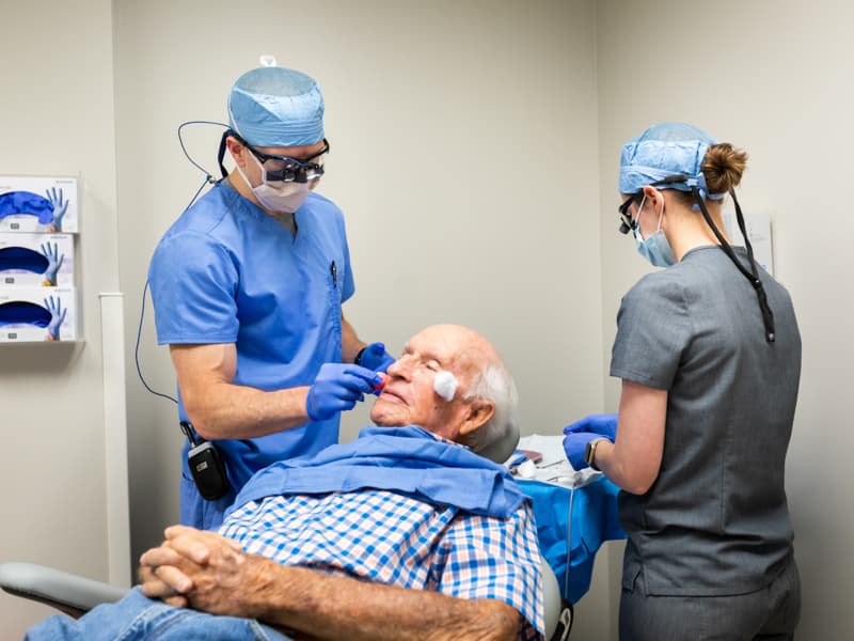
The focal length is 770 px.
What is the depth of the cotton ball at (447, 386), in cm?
155.2
